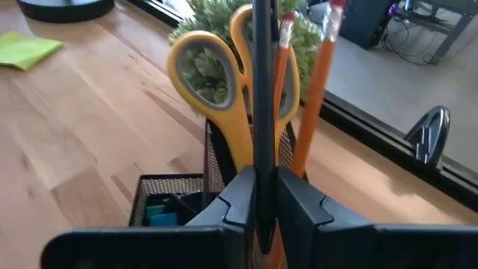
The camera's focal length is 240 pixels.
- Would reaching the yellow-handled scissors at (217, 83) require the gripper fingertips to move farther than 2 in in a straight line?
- yes
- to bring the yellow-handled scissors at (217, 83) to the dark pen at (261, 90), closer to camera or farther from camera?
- closer
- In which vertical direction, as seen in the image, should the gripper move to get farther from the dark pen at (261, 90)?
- down
